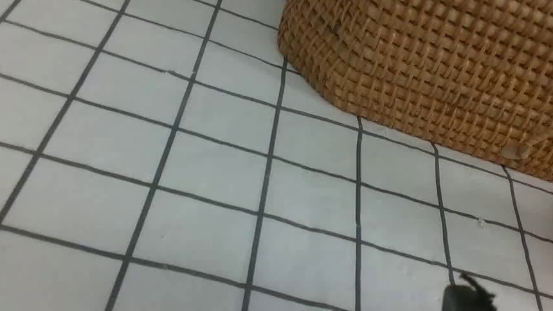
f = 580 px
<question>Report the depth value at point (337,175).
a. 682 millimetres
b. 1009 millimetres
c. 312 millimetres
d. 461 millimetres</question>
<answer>c. 312 millimetres</answer>
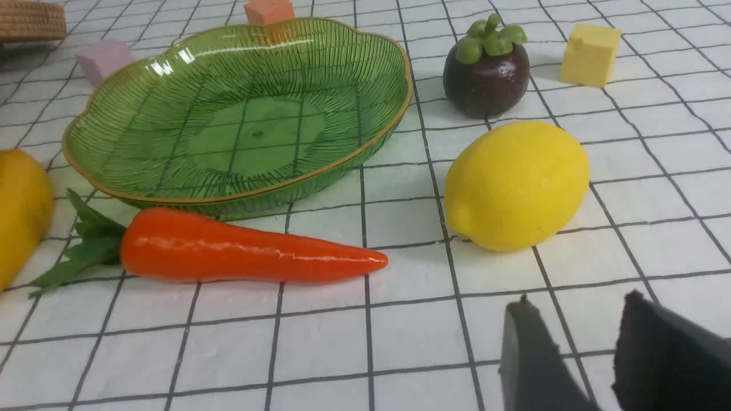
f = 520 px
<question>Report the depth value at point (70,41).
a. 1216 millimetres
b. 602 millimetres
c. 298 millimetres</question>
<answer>b. 602 millimetres</answer>
